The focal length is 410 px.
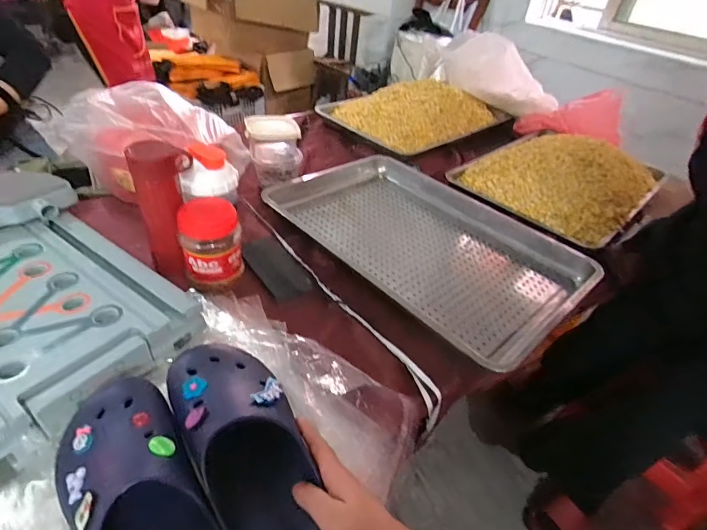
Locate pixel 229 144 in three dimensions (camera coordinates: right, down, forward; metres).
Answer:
(-0.284, -0.275, 0.941)

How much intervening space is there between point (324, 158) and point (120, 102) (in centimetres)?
52.9

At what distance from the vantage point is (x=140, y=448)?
381 millimetres

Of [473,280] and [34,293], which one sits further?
[473,280]

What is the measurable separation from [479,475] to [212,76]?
2.488 metres

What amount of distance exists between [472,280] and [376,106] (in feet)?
2.547

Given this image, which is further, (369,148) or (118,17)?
(118,17)

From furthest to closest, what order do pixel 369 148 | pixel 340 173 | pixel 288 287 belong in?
1. pixel 369 148
2. pixel 340 173
3. pixel 288 287

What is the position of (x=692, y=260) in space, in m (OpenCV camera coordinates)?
(0.668, -0.008, 0.811)

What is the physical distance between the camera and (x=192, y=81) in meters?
2.427

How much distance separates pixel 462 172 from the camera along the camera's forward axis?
115.4 cm

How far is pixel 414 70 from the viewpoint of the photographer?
8.193ft

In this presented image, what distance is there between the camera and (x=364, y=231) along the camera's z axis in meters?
0.890

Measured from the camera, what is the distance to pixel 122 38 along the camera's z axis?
69.72 inches

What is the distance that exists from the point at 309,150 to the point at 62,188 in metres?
0.650

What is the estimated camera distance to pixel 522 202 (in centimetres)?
97.4

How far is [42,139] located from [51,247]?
0.837m

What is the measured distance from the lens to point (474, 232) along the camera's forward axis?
0.944 m

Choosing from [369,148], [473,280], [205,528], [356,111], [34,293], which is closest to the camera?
[205,528]

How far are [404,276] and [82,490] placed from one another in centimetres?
56.5

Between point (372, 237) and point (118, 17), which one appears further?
point (118, 17)

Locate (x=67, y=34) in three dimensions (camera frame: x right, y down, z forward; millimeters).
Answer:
(-1168, -942, 1680)

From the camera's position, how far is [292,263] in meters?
0.742
